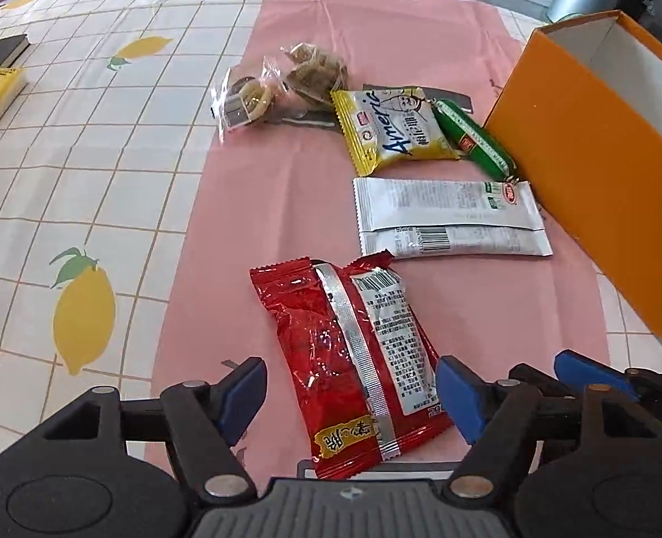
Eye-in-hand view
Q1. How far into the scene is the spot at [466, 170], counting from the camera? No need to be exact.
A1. The depth is 303 mm.

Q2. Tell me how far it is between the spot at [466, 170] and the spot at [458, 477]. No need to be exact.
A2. Around 279 mm.

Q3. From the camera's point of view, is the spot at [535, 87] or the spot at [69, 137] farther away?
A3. The spot at [69, 137], by depth.

